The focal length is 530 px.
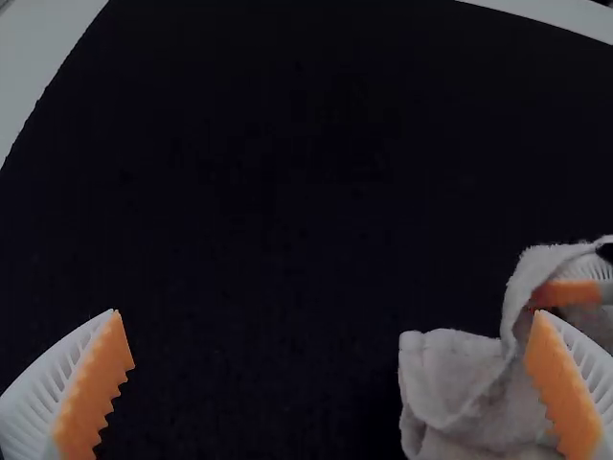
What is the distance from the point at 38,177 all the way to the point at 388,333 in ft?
0.957

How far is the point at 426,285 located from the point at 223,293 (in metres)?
0.132

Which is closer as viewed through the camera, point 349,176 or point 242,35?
point 349,176

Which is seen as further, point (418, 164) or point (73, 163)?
point (418, 164)

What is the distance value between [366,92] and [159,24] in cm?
25.5

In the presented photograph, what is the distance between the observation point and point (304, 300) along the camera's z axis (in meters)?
0.325

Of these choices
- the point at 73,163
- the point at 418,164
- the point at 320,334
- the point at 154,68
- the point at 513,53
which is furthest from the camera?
the point at 513,53

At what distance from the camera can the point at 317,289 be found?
33.2 cm

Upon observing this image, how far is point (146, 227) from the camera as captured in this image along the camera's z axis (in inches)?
13.47

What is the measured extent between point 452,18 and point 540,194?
1.060 ft

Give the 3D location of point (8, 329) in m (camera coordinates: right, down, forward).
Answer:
(-0.212, 0.058, 0.274)

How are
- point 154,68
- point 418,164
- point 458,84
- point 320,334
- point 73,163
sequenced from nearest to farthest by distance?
point 320,334, point 73,163, point 418,164, point 154,68, point 458,84

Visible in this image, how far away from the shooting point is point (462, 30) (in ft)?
1.988

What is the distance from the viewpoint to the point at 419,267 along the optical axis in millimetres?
354

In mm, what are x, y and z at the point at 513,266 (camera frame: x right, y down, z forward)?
(131, 20, 368)

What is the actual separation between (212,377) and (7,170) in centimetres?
25.7

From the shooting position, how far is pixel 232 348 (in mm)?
298

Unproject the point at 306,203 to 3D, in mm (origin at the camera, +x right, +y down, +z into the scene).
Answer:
(-19, -26, 377)

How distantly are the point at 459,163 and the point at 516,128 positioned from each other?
0.100 metres

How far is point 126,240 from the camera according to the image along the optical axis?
0.333 m

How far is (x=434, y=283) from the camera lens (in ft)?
1.143

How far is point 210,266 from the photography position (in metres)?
0.331

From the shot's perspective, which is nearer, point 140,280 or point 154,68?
point 140,280
